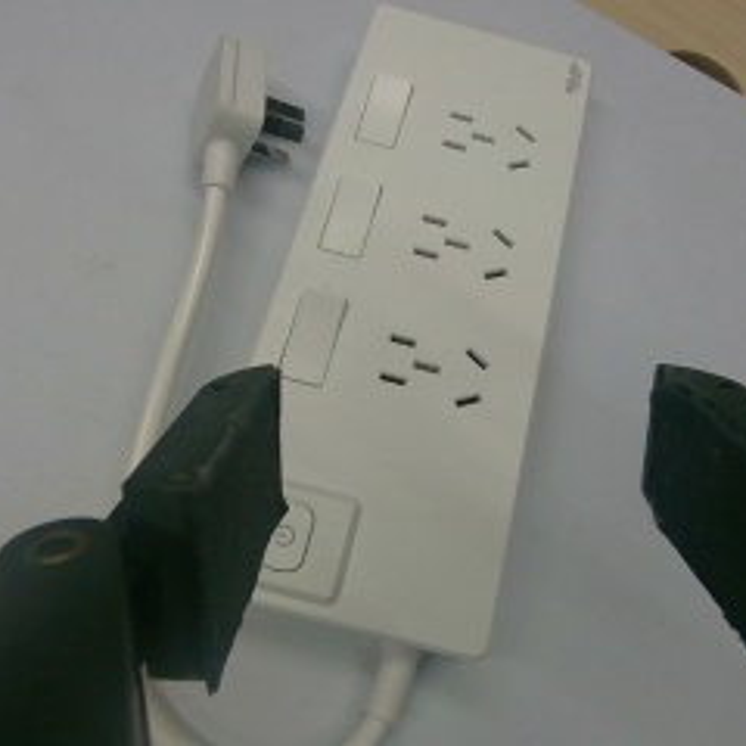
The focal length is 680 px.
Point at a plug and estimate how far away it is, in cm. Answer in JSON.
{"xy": [237, 113], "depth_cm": 21.6}
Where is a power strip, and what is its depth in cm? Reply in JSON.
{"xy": [411, 303], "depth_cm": 20.9}
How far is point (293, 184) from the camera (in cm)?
24.7
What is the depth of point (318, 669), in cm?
19.4
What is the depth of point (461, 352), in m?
0.205
